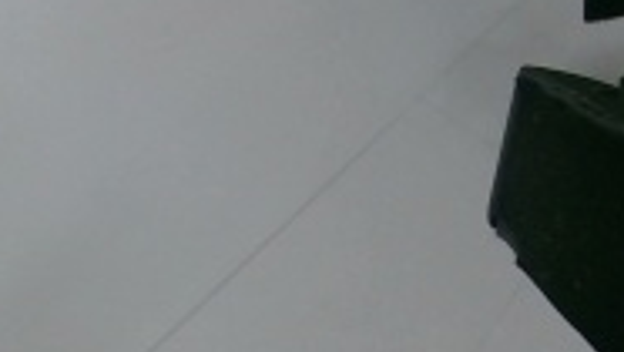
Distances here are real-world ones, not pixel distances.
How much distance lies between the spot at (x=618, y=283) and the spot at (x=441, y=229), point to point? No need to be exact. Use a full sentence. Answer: distance from the spot at (x=618, y=283) to the spot at (x=441, y=229) is roughly 260 mm
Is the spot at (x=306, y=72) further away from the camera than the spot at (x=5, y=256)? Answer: yes
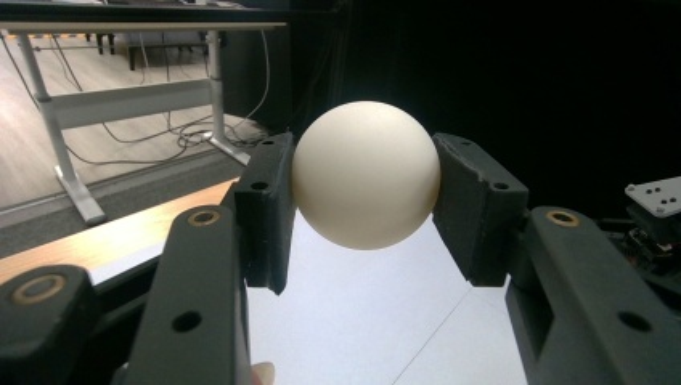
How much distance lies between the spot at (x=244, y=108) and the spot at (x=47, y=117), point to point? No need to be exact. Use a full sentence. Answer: distance from the spot at (x=244, y=108) to the spot at (x=47, y=117) is roughly 1009 mm
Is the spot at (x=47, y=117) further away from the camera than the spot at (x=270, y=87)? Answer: no
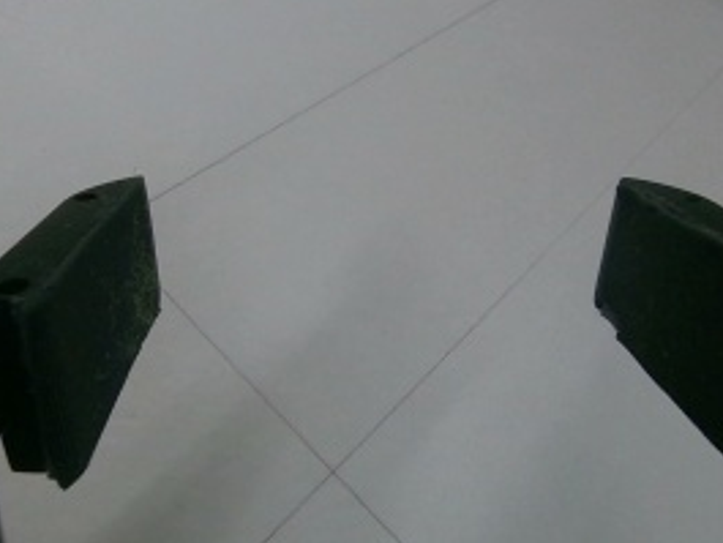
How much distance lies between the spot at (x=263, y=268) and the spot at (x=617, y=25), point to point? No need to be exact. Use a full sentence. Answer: distance from the spot at (x=263, y=268) to the spot at (x=617, y=25) is roughly 212 mm
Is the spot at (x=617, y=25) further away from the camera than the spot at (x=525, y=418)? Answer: yes
